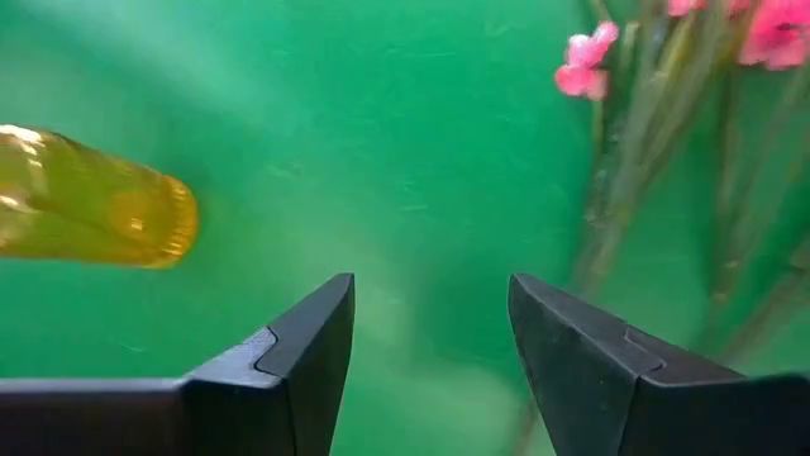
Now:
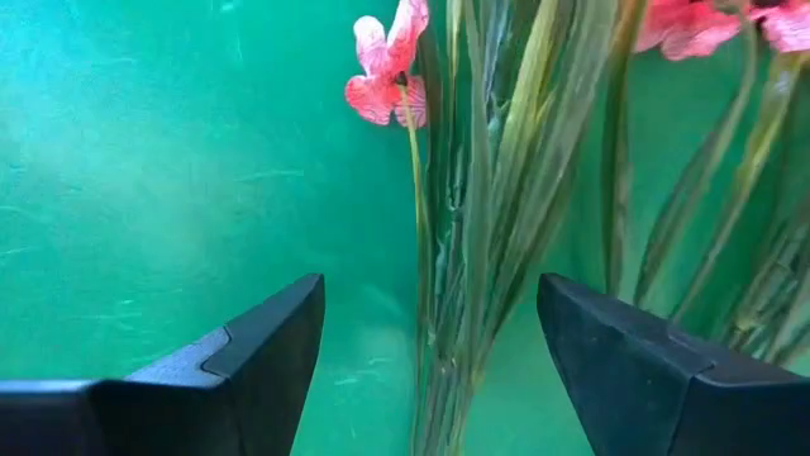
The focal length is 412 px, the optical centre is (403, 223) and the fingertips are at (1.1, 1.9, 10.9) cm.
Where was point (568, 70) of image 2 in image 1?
[698, 55]
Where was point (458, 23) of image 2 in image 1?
[633, 41]
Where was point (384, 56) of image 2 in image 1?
[584, 53]
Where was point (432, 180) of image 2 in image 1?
[605, 127]
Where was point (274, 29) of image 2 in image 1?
[519, 46]
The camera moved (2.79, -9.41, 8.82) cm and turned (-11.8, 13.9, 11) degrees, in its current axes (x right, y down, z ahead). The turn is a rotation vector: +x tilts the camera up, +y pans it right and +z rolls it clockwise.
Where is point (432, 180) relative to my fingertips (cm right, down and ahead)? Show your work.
Same point in image 1: (605, 127)
Lens distortion: small
Without the rotation = (605, 127) rotated by (11.8, -13.9, -11) degrees = (474, 15)
Shift in y = 15 - 180 = -165 px
Pixels from centre = 15 - 223 = -208 px
Depth = (focal length * move down - pixels from centre * move ahead) / shift = (412 * (-9.41) - (-208) * 8.82) / (-165) = (-3876.92 - (-1834.56)) / (-165) = -2042.36 / (-165) = 12.4 cm
Right of the camera = (x - centre x) * depth / focal length = (432 - 403) * 12.4 / 412 = 0.9 cm
Down from the camera = (y - centre y) * depth / focal length = (180 - 223) * 12.4 / 412 = -1.3 cm
From the fingertips = (right, down, depth) - fingertips = (0.9, -1.3, 12.4) - (1.1, 1.9, 10.9) = (-0.2, -3.2, 1.5) cm
If I closed now, would that point be between the fingertips? no
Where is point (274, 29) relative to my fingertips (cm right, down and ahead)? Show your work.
Same point in image 1: (519, 46)
Lens distortion: small
Without the rotation = (519, 46) rotated by (11.8, -13.9, -11) degrees = (377, -70)
Shift in x = 377 - 274 = 103 px
Pixels from centre = 377 - 403 = -26 px
Depth = (focal length * move right - pixels from centre * move ahead) / shift = (412 * 2.79 - (-26) * 8.82) / 103 = (1149.48 - (-229.32)) / 103 = 1378.8 / 103 = 13.4 cm
Right of the camera = (x - centre x) * depth / focal length = (274 - 403) * 13.4 / 412 = -4.2 cm
Down from the camera = (y - centre y) * depth / focal length = (29 - 223) * 13.4 / 412 = -6.3 cm
From the fingertips = (right, down, depth) - fingertips = (-4.2, -6.3, 13.4) - (1.1, 1.9, 10.9) = (-5.3, -8.2, 2.5) cm
If I closed now, would that point be between the fingertips? no
